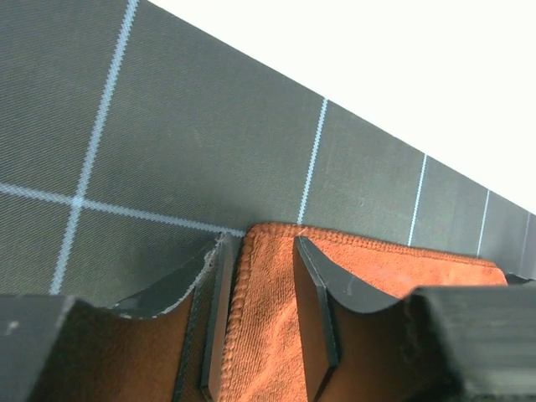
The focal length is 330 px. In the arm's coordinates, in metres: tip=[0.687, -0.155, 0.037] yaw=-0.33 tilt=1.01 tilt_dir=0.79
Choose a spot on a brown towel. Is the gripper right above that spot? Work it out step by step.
Brown towel: at (263, 363)
Where the gripper would land: (249, 240)
Gap right in the picture ≈ 0.010 m
Gap up in the picture ≈ -0.064 m
Picture right, in the arm's axes = (cos(yaw), sin(yaw)) = (cos(-0.33), sin(-0.33)) = (0.946, -0.324)
Picture up, in the arm's axes = (-sin(yaw), cos(yaw)) = (0.324, 0.946)
Move = gap right × picture right + gap up × picture up = 0.010 × (0.946, -0.324) + (-0.064) × (0.324, 0.946) = (-0.011, -0.064) m
Goal = tip + move = (0.687, -0.155) + (-0.011, -0.064) = (0.676, -0.219) m
Length of the move = √((-0.011)² + (-0.064)²) = 0.065 m
Lined up (within 0.02 m)? 0.065 ≥ 0.02, so no
